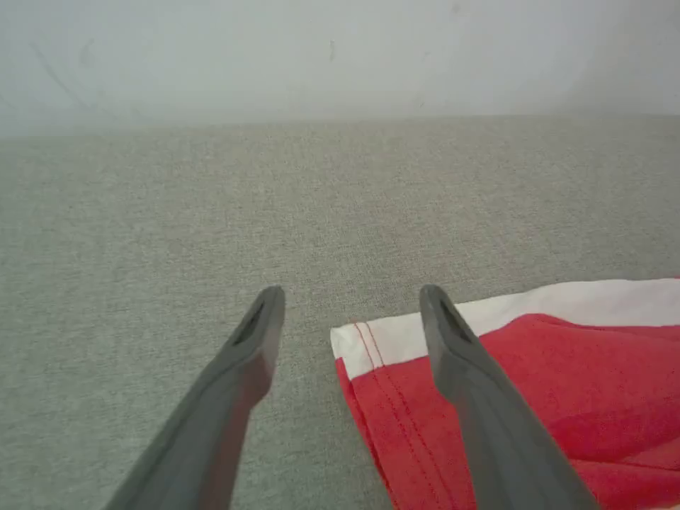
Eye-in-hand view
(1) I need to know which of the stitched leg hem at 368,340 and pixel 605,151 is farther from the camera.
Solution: pixel 605,151
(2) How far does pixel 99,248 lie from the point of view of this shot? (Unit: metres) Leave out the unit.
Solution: 0.197
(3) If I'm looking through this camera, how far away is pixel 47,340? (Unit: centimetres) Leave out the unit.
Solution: 16.4
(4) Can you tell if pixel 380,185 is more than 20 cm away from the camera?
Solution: yes
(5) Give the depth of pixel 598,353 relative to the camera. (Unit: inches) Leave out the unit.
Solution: 6.3
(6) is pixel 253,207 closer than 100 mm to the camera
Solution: no
